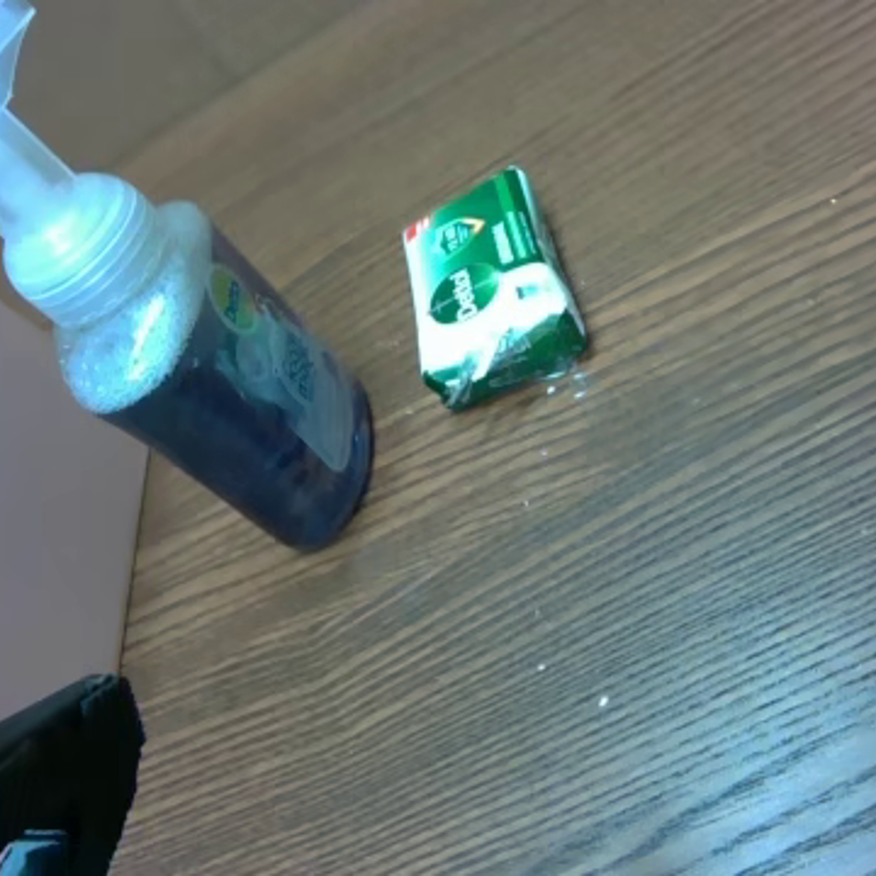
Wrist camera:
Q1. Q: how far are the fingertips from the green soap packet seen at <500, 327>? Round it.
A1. 18 cm

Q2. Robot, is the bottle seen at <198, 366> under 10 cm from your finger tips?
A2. no

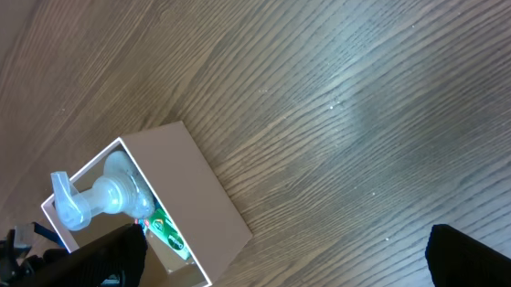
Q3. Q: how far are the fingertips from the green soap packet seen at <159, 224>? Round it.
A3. 39 cm

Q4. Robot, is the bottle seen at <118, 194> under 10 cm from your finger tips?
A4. no

